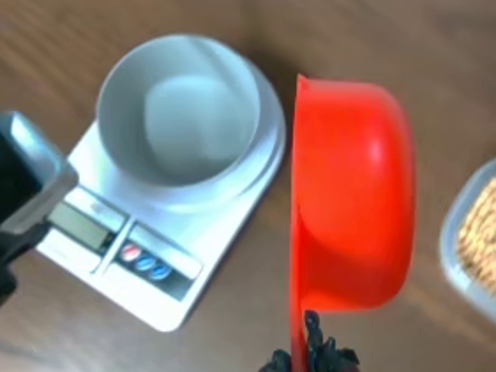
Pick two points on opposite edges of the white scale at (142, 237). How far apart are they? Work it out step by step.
True size ≈ 21.5 cm
Opposite edges: (93, 286), (235, 55)
Size in the image = sqrt((235 - 93)^2 + (286 - 55)^2) = 271 px
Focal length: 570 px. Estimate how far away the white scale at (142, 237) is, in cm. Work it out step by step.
Depth = focal length * true size / size in the image = 570 * 21.5 / 271 = 45.2 cm
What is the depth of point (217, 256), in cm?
45.4
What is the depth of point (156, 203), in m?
0.45
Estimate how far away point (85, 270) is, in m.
0.46
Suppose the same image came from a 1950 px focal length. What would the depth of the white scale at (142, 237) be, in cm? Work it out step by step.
Depth = focal length * true size / size in the image = 1950 * 21.5 / 271 = 154.7 cm
